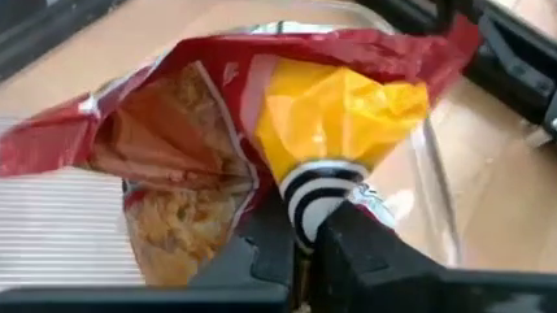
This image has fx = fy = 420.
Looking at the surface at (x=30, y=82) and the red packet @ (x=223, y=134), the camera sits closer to the red packet @ (x=223, y=134).
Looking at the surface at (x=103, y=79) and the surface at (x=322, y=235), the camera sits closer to the surface at (x=322, y=235).
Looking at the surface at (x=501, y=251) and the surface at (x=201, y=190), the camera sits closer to the surface at (x=201, y=190).
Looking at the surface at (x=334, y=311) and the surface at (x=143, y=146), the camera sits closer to the surface at (x=334, y=311).
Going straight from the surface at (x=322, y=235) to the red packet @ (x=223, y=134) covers 3.9 centimeters.
